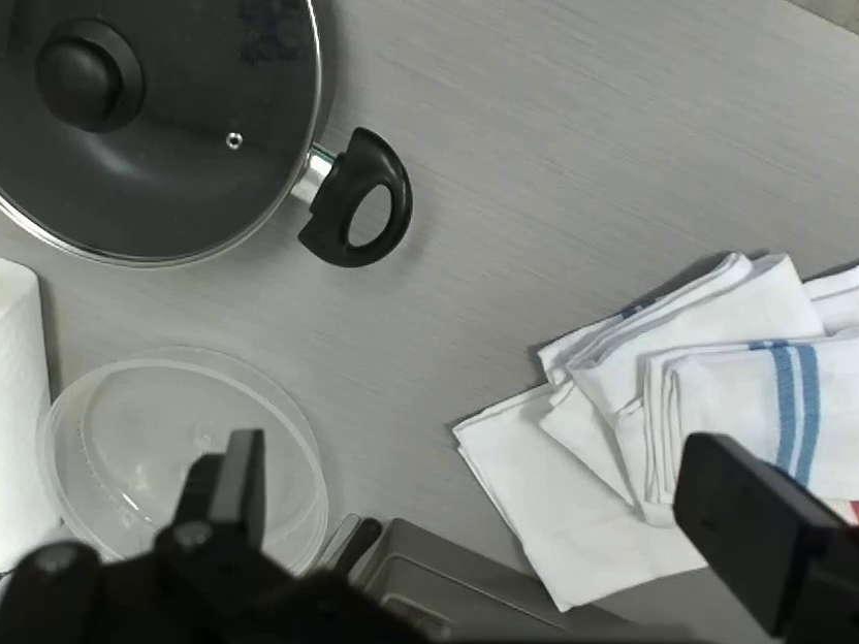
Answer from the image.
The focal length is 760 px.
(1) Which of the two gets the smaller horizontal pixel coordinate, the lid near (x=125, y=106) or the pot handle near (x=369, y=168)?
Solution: the lid
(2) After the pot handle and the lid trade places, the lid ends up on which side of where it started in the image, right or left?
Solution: right
